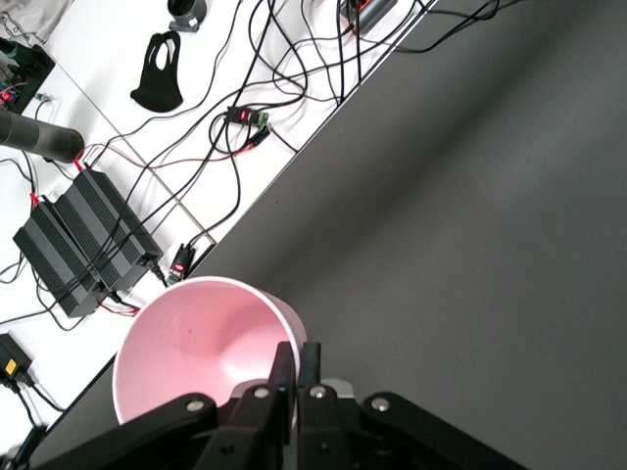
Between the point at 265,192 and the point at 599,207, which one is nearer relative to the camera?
the point at 599,207

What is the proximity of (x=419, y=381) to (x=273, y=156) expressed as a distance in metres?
0.475

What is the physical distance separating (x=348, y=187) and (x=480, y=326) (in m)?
0.314

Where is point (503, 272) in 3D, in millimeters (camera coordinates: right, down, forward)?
(291, 57, 589)

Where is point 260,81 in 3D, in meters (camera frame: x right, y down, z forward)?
(-0.110, -0.301, 0.736)

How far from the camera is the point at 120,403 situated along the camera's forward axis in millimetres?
146

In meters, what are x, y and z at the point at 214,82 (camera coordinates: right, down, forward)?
(-0.209, -0.312, 0.766)

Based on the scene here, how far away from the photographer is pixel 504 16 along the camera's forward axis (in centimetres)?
60.7

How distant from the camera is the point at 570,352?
1.827ft

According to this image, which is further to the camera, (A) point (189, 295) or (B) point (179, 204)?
(B) point (179, 204)

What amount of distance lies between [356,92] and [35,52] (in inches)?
31.04

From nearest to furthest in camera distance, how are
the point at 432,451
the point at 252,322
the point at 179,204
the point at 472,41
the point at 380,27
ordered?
1. the point at 432,451
2. the point at 252,322
3. the point at 472,41
4. the point at 380,27
5. the point at 179,204

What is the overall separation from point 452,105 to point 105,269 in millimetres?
717

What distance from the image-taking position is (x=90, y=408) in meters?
0.804

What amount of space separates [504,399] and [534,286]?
0.595 feet

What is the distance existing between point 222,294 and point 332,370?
52.2 centimetres

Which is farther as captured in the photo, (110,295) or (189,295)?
(110,295)

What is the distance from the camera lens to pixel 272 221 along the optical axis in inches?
27.85

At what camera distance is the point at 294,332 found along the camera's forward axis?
15.4cm

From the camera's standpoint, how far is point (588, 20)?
57.1 centimetres

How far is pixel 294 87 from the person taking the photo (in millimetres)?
715

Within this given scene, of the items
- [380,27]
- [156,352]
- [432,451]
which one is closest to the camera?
[432,451]

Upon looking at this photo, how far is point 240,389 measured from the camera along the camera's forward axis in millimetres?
127
